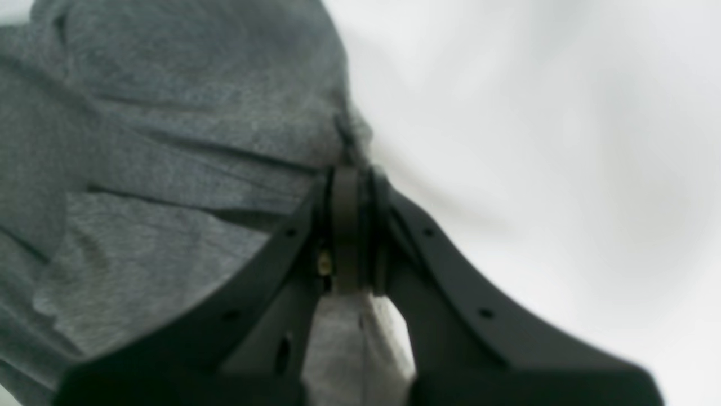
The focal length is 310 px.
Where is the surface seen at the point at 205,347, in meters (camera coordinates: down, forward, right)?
(0.023, 0.050, -0.025)

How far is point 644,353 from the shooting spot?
153 millimetres

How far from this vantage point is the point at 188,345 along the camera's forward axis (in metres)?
0.050

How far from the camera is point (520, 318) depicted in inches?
2.24

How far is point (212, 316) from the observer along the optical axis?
0.186 feet

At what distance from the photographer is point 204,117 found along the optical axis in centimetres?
13.6

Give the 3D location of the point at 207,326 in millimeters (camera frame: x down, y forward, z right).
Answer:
(22, 54, -27)

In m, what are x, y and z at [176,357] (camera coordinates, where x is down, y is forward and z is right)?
(0.024, 0.048, -0.029)

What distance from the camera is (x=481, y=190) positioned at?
0.165 meters

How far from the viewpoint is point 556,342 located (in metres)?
0.052

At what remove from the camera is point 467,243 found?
0.554ft

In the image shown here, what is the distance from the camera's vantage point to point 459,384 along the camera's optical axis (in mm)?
38
